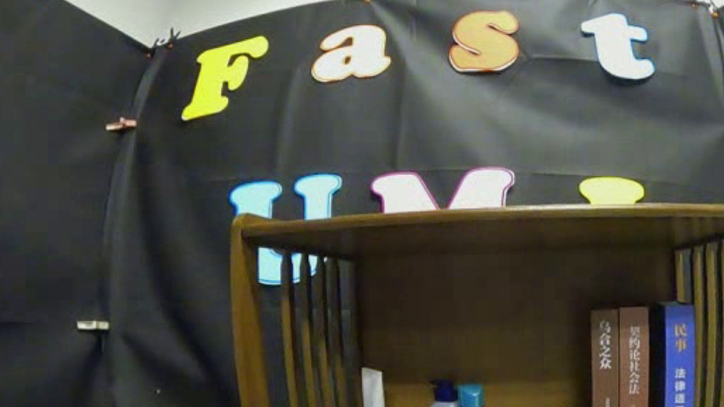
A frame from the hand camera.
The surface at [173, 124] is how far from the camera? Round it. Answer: ~1.43 m
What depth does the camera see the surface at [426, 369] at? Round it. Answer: ~0.71 m
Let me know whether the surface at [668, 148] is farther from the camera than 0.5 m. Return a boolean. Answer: true
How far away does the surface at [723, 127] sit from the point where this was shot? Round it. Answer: ~0.98 m
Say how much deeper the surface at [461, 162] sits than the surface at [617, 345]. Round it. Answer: ~0.66 m
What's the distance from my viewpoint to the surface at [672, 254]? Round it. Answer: ~0.62 m
